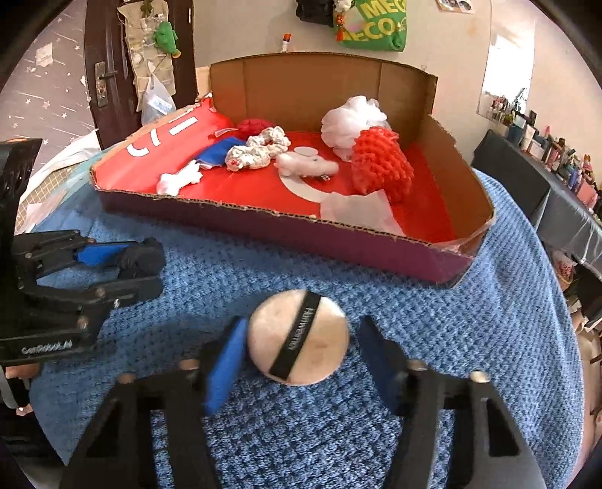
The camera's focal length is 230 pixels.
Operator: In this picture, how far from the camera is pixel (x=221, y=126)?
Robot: About 0.32 metres.
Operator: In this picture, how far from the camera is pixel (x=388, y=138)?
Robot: About 0.18 metres.
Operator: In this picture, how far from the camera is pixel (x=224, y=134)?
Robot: About 0.30 metres.
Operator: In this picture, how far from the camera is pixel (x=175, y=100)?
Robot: About 1.03 metres.
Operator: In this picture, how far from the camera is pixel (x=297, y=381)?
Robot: About 0.10 metres.
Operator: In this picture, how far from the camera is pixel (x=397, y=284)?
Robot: About 0.14 metres.
